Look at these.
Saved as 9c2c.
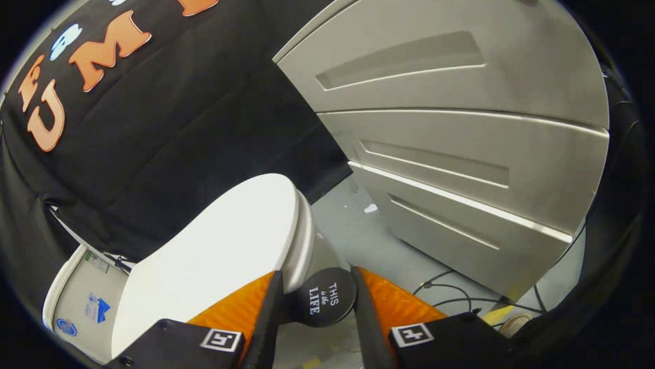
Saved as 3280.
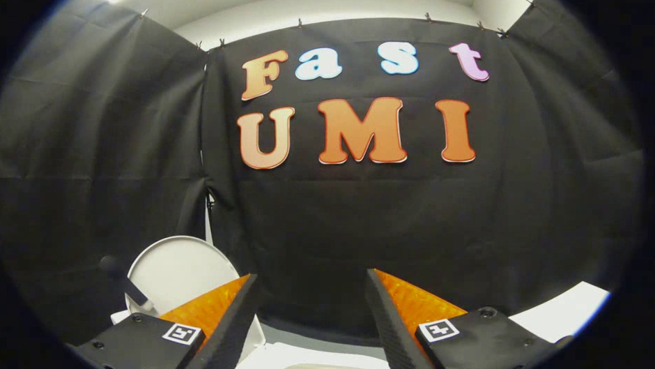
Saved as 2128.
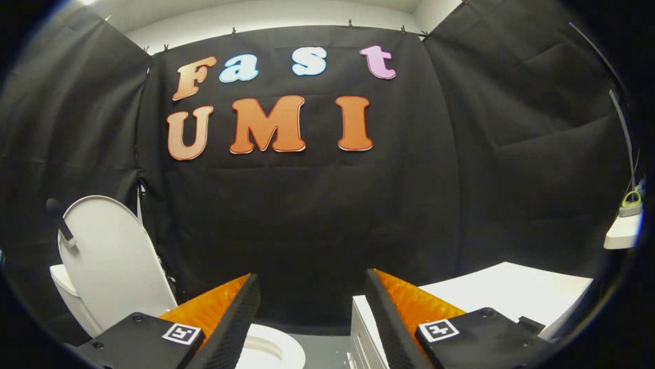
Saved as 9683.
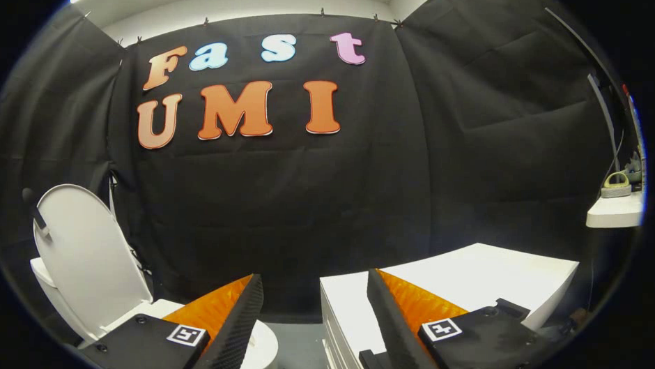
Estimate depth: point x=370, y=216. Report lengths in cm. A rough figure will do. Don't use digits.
One hundred nineteen centimetres.
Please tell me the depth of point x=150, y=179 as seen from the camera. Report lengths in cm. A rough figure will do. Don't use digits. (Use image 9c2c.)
Sixty-five centimetres.
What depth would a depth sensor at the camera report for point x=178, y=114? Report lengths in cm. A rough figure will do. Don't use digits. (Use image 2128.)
One hundred thirteen centimetres.
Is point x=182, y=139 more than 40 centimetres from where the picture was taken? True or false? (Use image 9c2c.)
True.
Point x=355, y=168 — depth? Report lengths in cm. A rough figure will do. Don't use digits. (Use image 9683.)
One hundred sixteen centimetres.
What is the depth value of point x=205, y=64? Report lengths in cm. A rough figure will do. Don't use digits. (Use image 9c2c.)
Fifty-seven centimetres.
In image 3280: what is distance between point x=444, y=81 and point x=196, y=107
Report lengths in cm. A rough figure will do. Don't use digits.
One hundred forty-two centimetres.
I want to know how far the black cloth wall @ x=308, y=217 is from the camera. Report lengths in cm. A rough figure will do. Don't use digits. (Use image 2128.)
One hundred thirteen centimetres.
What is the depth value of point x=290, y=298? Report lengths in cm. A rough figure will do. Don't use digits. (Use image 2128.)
One hundred seventeen centimetres.
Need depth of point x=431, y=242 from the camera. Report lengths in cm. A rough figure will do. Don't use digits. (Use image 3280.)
Ninety-four centimetres.
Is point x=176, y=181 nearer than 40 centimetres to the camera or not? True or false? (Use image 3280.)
False.
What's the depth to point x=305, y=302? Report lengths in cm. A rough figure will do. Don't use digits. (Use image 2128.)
One hundred seventeen centimetres.
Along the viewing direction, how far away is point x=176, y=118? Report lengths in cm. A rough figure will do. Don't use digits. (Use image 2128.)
One hundred thirteen centimetres.
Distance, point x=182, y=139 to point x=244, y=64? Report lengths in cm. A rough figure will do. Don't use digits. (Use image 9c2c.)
Thirty-six centimetres.
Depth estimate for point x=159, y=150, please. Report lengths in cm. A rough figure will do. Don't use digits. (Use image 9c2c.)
Sixty-three centimetres.
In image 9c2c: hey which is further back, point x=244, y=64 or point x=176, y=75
Point x=244, y=64.
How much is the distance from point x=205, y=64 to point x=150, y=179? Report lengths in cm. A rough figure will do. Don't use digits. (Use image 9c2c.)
Fifty-one centimetres.
